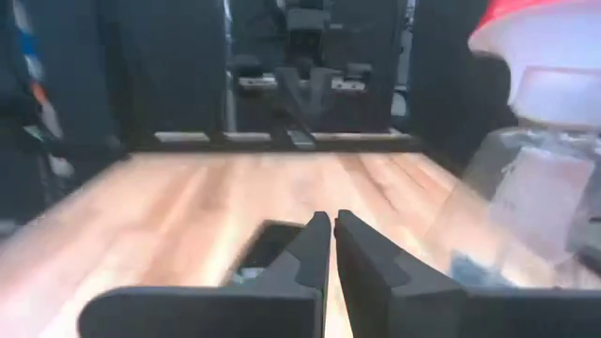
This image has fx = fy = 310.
Report the depth value at the surface at (426, 257).
=> 376 mm.
Report the depth value at the surface at (104, 214).
=> 452 mm.
Report the depth value at the surface at (138, 79).
=> 678 mm.
Report the depth value at the surface at (322, 57).
=> 411 mm.
Report the depth value at the surface at (94, 260).
=> 355 mm.
Report the depth value at the surface at (88, 185).
=> 542 mm.
Depth estimate for the surface at (389, 262), please.
=> 67 mm.
